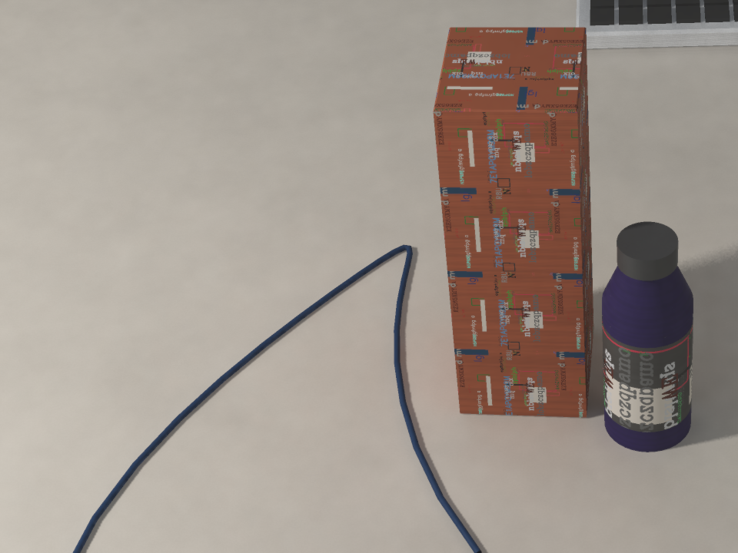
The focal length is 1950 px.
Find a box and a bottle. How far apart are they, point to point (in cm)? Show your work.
Box: pixel (517, 217), depth ≈ 96.0 cm
Bottle: pixel (647, 342), depth ≈ 97.1 cm
Gap across the image ≈ 9.0 cm
Depth gap = 97.1 − 96.0 = 1.1 cm
Straight-line distance = √(gap across the image² + depth gap²) = √(9.0² + 1.1²) = 9.1 cm
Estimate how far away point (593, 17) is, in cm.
130.5
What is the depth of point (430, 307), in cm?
112.4
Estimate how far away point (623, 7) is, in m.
1.314
